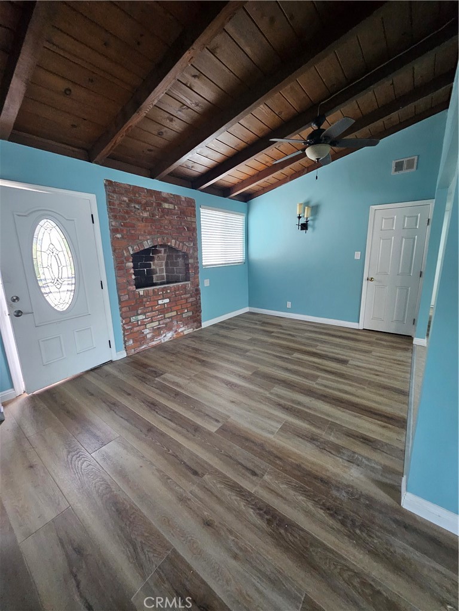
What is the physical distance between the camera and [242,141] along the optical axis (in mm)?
3104

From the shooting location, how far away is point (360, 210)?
382 cm

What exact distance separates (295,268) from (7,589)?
4790 mm

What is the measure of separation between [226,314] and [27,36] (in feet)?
13.8

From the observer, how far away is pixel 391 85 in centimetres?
260

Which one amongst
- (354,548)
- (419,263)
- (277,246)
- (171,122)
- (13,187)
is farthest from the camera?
(277,246)

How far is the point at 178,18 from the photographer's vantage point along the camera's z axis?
62.4 inches

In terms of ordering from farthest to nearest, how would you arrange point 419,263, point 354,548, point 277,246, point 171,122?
point 277,246
point 419,263
point 171,122
point 354,548

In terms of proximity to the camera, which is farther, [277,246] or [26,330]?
[277,246]

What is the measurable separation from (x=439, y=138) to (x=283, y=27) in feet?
9.25

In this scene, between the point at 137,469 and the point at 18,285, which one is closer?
the point at 137,469

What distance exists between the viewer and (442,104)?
3.03 m

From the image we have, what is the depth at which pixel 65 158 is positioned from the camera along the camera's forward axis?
2498 millimetres

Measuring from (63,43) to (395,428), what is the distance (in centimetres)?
379

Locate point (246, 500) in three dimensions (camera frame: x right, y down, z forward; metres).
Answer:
(0.10, 1.14, 1.33)

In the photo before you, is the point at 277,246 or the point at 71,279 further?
the point at 277,246

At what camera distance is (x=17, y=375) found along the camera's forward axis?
2389 mm

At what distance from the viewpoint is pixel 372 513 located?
4.13 ft

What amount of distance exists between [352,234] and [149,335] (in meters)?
3.79

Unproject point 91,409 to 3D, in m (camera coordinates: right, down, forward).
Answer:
(-1.32, 0.99, 2.19)

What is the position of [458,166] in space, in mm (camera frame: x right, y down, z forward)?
(1002, -609, 1000)

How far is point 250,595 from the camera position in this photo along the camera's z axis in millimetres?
960

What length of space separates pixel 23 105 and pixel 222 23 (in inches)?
71.3
